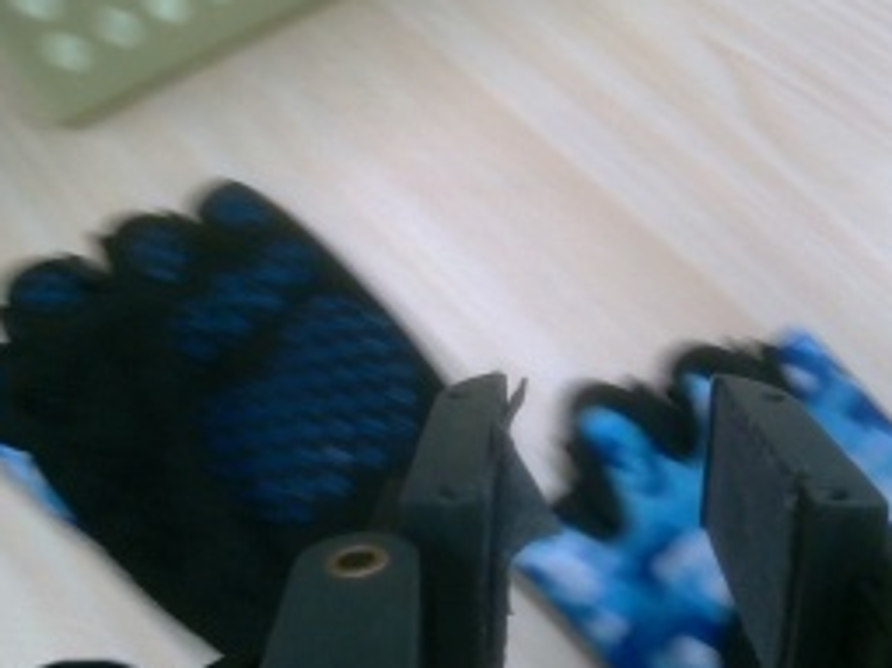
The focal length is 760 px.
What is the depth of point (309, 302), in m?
0.179
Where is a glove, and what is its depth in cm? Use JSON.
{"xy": [208, 386], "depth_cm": 16.9}
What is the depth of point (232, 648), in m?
0.150
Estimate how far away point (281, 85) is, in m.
0.231
